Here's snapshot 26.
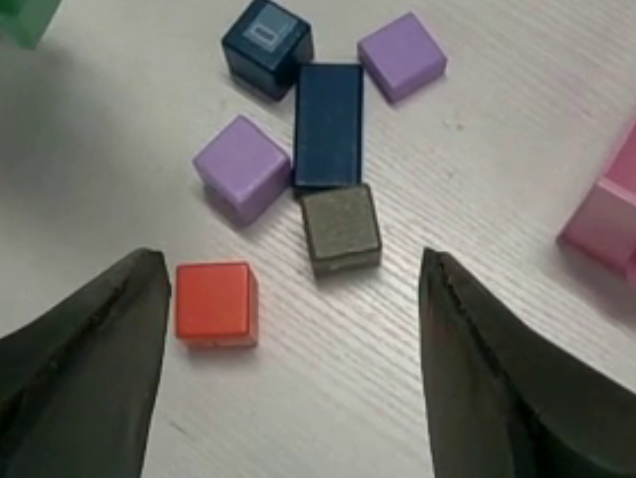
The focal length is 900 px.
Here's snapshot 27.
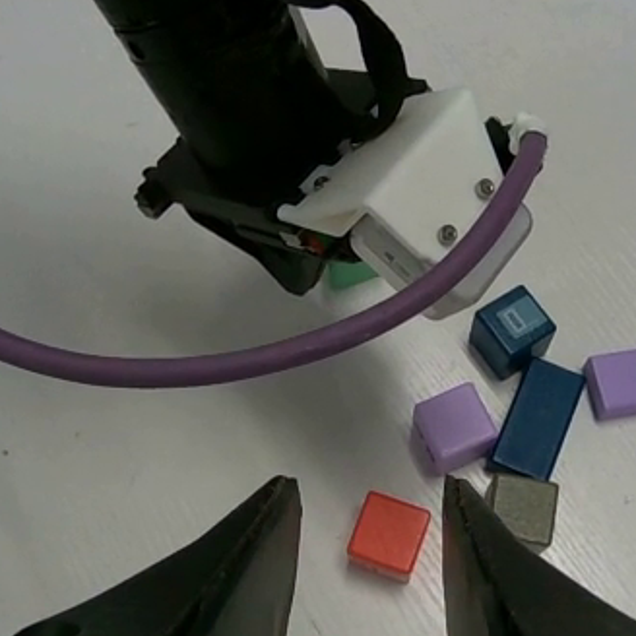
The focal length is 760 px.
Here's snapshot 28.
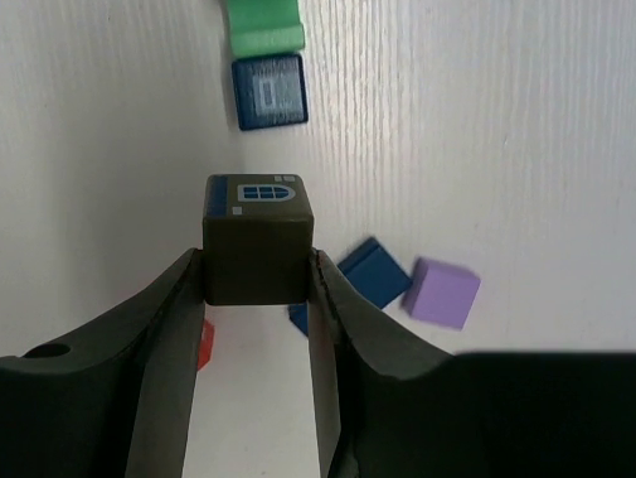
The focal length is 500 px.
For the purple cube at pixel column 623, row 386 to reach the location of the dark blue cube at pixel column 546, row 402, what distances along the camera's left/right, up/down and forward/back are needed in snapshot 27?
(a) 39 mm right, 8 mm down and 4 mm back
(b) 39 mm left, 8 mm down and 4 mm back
(b) 39 mm left, 8 mm down and 4 mm back
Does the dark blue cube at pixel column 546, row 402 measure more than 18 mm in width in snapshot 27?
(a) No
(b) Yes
(b) Yes
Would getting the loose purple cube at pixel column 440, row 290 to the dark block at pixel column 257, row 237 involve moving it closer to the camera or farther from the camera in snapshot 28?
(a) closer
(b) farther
(a) closer
